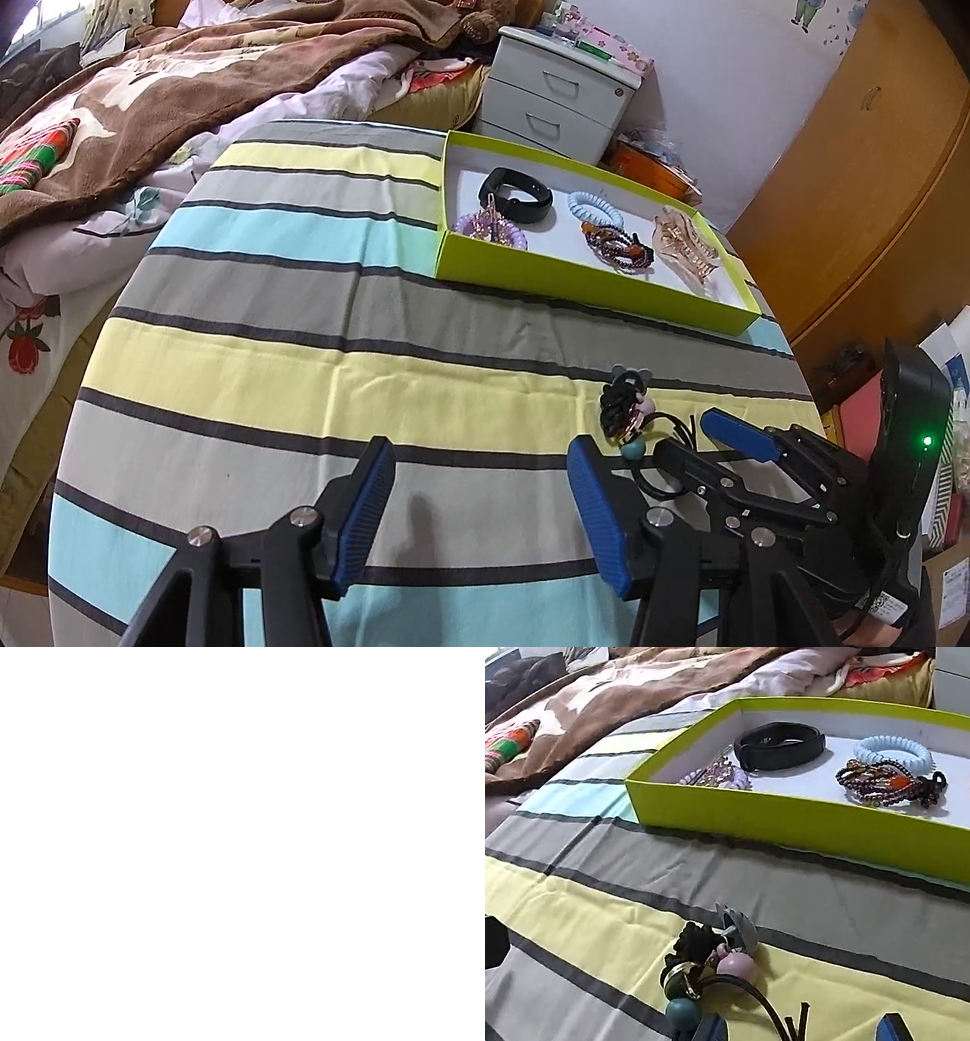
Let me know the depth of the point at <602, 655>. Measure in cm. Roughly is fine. 220 cm.
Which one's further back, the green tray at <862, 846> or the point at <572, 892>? The point at <572, 892>.
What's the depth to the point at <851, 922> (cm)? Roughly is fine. 15 cm.
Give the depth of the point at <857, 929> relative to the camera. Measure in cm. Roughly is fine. 14 cm.
